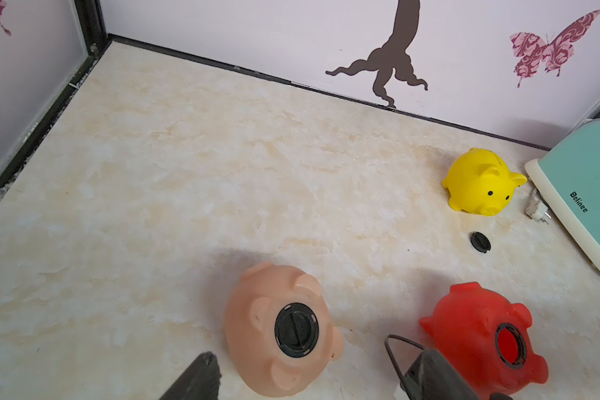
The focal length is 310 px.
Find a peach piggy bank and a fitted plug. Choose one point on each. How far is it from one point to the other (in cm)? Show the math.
Peach piggy bank: pixel (251, 312), depth: about 26.6 cm
Fitted plug: pixel (295, 329), depth: about 28.6 cm
Difference across the image: about 4.2 cm
Depth difference = 28.6 - 26.6 = 2.0 cm
Straight-line distance = sqrt(difference across the image^2 + depth difference^2) = sqrt(4.2^2 + 2.0^2) = 4.7 cm
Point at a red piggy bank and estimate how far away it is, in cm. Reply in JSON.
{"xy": [468, 327], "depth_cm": 34.9}
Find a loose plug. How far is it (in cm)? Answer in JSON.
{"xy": [481, 241], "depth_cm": 55.4}
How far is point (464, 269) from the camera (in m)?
0.513
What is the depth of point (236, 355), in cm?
28.4
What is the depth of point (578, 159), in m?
0.632
